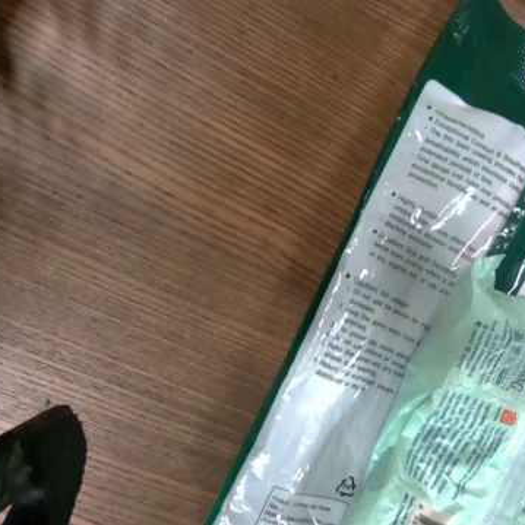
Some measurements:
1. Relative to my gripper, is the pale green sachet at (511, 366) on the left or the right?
right
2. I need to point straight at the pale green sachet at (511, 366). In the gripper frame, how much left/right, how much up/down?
right: 2.3 inches and down: 0.9 inches
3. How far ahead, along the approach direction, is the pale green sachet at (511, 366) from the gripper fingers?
2.0 inches
